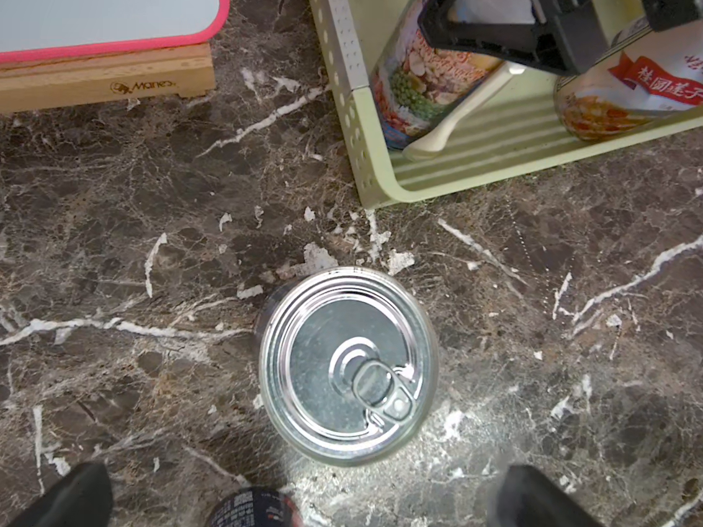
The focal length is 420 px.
In this picture, how far from the camera is point (331, 229)?
Answer:
Around 12.1 inches
depth from camera for point (197, 189)
Answer:
Around 11.2 inches
What is the distance between the camera and point (378, 299)?
Answer:
Around 8.0 inches
Depth estimate for point (214, 247), please.
Answer:
Around 11.3 inches
